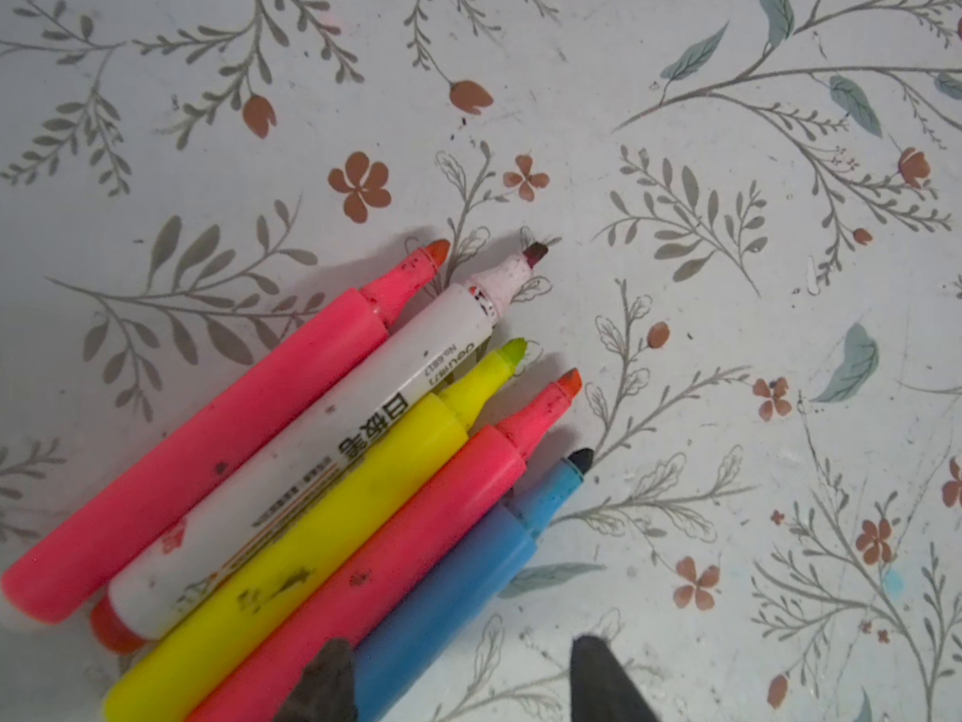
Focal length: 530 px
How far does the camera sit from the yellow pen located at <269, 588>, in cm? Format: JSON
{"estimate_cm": 11.8}
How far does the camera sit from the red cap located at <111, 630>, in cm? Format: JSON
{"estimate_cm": 11.2}
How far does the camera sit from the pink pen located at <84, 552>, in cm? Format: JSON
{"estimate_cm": 11.3}
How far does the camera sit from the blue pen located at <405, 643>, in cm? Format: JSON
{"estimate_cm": 12.2}
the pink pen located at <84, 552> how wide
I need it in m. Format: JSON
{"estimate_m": 0.014}
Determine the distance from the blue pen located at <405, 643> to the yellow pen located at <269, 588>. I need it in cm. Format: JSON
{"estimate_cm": 3.3}
